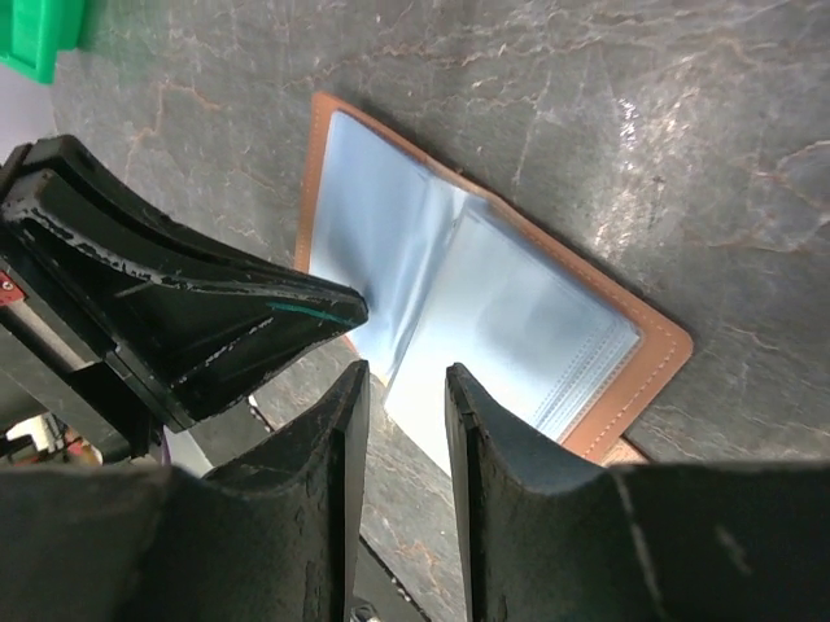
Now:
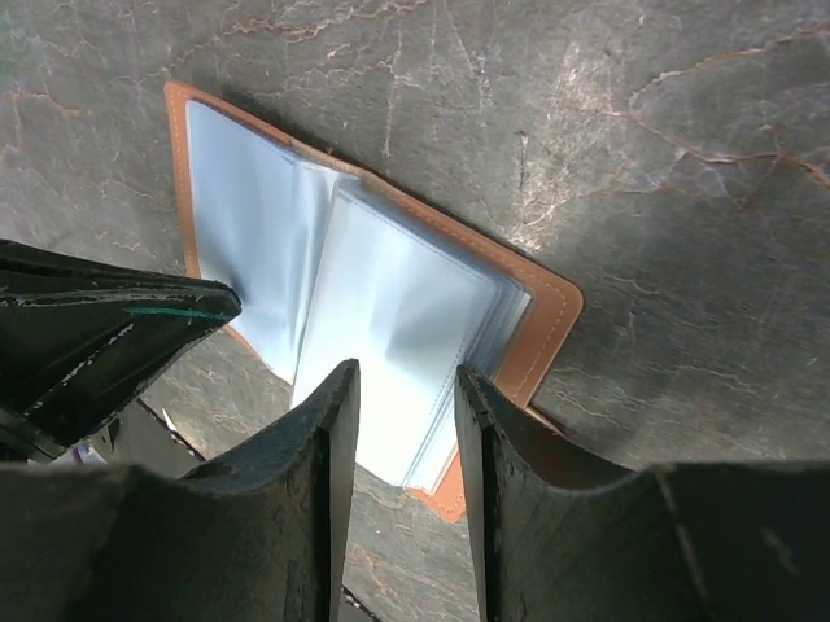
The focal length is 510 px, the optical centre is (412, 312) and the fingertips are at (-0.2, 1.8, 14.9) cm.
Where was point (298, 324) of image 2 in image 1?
[401, 328]
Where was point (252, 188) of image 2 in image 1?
[379, 196]
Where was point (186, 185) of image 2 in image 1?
[313, 186]
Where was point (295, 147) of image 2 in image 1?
[428, 164]
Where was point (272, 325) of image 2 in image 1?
[375, 324]
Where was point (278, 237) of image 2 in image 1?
[396, 247]
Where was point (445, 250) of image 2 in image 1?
[563, 278]
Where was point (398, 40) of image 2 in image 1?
[547, 80]
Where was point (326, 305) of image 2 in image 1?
[435, 316]
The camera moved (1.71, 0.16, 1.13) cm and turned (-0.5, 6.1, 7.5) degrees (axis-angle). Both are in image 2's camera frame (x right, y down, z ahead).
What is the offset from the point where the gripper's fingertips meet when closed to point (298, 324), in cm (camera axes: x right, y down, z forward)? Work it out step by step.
Same point in image 1: (401, 328)
Lens distortion: small
Corrected for the turn = (401, 328) rotated by (0.5, -6.1, -7.5) degrees = (348, 329)
Shift in x = 348 - 298 = 50 px
Pixels from centre = 348 - 412 = -64 px
Depth = (focal length * move right - pixels from centre * move ahead) / shift = (510 * 1.71 - (-64) * 1.13) / 50 = (872.1 - (-72.32)) / 50 = 944.42 / 50 = 18.9 cm
Right of the camera = (x - centre x) * depth / focal length = (298 - 412) * 18.9 / 510 = -4.2 cm
Down from the camera = (y - centre y) * depth / focal length = (324 - 312) * 18.9 / 510 = 0.4 cm
From the fingertips = (right, down, depth) - fingertips = (-4.2, 0.4, 18.9) - (-0.2, 1.8, 14.9) = (-4.0, -1.4, 4.0) cm
Would the fingertips close on that exact spot? no
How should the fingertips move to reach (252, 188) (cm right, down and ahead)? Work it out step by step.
Same point in image 1: (379, 196)
Lens distortion: small
Corrected for the turn = (379, 196) rotated by (0.5, -6.1, -7.5) degrees = (308, 199)
Shift in x = 308 - 252 = 56 px
Pixels from centre = 308 - 412 = -104 px
Depth = (focal length * move right - pixels from centre * move ahead) / shift = (510 * 1.71 - (-104) * 1.13) / 56 = (872.1 - (-117.52)) / 56 = 989.62 / 56 = 17.7 cm
Right of the camera = (x - centre x) * depth / focal length = (252 - 412) * 17.7 / 510 = -5.6 cm
Down from the camera = (y - centre y) * depth / focal length = (188 - 312) * 17.7 / 510 = -4.3 cm
From the fingertips = (right, down, depth) - fingertips = (-5.6, -4.3, 17.7) - (-0.2, 1.8, 14.9) = (-5.4, -6.1, 2.8) cm
Would the fingertips close on that exact spot? no
